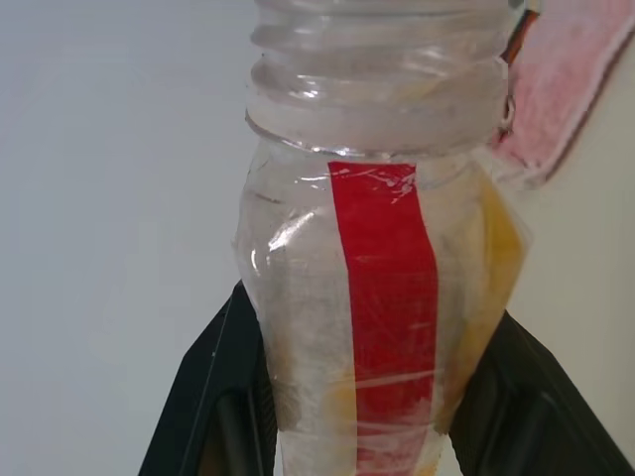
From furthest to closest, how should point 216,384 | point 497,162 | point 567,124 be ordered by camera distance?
point 497,162 → point 567,124 → point 216,384

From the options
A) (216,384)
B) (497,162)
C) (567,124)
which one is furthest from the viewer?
(497,162)

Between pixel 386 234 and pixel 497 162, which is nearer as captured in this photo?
pixel 386 234

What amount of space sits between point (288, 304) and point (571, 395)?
0.048 m

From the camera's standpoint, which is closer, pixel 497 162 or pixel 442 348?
pixel 442 348

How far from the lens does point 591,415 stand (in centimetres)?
6.2

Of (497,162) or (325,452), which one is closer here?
(325,452)

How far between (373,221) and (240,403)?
0.036m

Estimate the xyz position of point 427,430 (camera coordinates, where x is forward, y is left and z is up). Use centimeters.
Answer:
(7.1, -1.9, -3.5)

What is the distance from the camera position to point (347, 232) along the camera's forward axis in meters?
0.063

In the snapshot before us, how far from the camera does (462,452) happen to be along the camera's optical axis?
0.071 meters

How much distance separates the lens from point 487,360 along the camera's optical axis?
0.065 metres

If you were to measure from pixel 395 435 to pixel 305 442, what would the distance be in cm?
1.7

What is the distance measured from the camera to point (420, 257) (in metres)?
0.060

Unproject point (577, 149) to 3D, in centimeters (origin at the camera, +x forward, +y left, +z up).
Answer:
(38.4, -25.4, 9.1)

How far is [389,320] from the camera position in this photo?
61 mm

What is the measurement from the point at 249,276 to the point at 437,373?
3.5 centimetres

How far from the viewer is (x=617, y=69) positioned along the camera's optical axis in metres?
0.368

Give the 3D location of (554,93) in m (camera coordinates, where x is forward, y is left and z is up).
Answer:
(0.421, -0.253, 0.160)

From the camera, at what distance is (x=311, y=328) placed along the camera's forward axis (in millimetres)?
63

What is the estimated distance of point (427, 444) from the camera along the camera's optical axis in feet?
0.239

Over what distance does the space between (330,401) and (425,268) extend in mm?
29
